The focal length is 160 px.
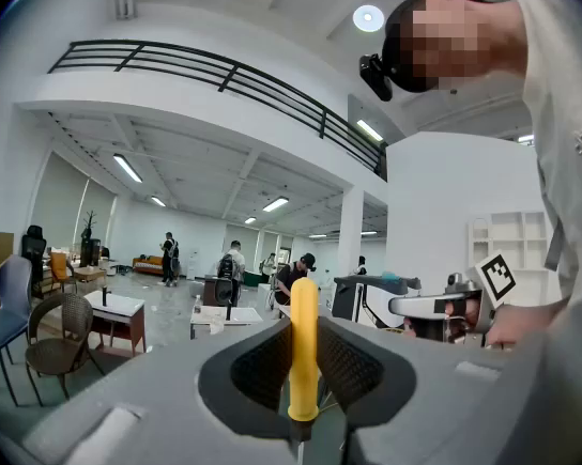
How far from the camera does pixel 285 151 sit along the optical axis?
5.814ft

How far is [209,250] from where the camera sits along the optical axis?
546.7cm

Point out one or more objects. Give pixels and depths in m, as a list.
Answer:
- handle [303, 347]: 0.100 m

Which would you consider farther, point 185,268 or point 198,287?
point 185,268

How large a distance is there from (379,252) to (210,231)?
5.92 metres

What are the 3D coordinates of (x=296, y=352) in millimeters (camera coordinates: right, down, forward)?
(3, 86, 100)

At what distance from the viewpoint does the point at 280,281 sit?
2203 mm

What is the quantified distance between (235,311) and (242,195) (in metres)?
3.04

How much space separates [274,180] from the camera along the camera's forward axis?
10.035ft

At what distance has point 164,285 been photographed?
392.7 centimetres

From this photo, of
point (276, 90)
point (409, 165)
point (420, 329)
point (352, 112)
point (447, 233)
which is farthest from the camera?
point (352, 112)

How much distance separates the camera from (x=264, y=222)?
566.4 cm

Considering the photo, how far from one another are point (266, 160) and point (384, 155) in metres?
2.61

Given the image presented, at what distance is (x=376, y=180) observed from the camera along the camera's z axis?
2583 millimetres

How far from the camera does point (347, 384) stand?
62 mm

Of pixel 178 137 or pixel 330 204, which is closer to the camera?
pixel 178 137

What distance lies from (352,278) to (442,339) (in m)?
1.41

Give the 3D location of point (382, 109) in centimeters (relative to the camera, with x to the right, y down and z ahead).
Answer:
(222.0, -313.3, 312.2)
